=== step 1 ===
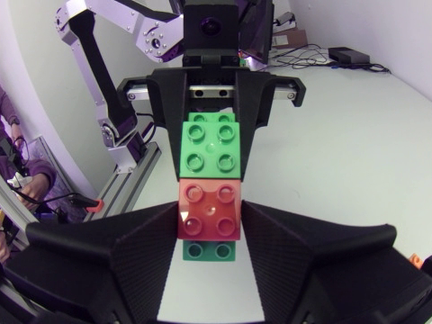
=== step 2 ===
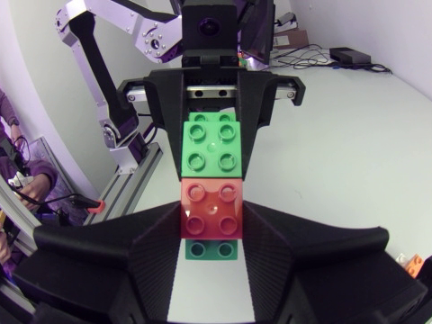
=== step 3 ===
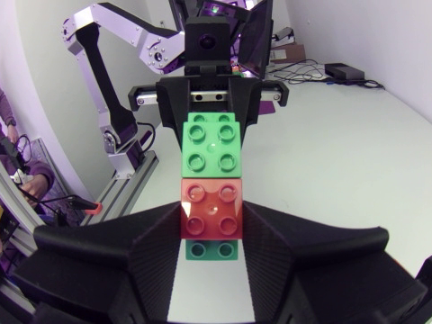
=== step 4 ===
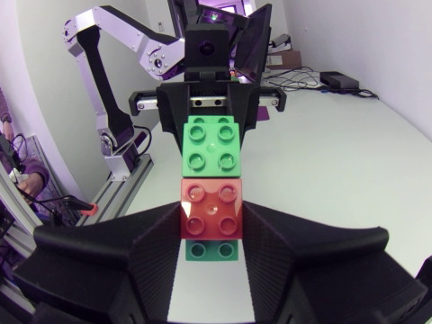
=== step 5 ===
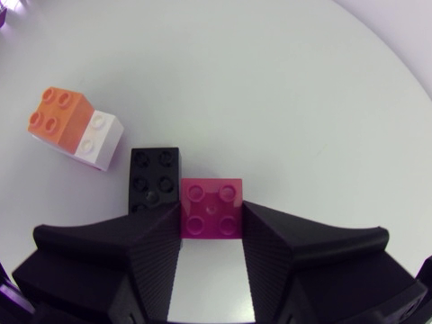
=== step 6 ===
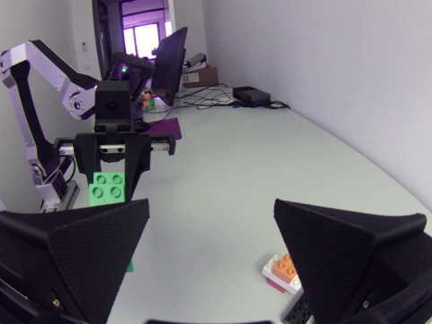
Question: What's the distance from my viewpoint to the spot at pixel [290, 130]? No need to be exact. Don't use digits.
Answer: Seventy-three centimetres.

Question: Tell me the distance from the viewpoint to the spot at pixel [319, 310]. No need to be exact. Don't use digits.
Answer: Six centimetres.

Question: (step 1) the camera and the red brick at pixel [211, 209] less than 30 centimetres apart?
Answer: Yes.

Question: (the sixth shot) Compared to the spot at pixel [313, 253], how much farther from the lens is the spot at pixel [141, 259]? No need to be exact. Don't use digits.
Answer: Twenty-five centimetres.

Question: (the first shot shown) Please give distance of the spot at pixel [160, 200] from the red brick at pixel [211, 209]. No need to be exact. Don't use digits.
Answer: Twenty-eight centimetres.

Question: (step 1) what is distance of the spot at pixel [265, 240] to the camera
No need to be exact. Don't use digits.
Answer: Nine centimetres.

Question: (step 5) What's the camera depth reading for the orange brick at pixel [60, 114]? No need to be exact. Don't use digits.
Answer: Nine centimetres.

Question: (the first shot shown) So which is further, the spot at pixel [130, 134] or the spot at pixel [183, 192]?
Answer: The spot at pixel [130, 134].

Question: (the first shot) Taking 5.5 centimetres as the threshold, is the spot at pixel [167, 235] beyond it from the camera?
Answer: Yes.

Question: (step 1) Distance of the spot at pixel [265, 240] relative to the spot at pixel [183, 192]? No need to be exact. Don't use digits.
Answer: Seven centimetres.

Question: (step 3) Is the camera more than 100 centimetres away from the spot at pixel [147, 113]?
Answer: Yes.

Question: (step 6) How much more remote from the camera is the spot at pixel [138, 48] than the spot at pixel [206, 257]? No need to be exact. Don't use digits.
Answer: Three hundred twenty-seven centimetres.

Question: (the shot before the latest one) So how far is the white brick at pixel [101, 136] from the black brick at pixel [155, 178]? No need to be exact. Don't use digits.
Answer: Four centimetres.

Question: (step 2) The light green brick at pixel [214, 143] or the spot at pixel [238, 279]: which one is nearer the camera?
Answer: The light green brick at pixel [214, 143].

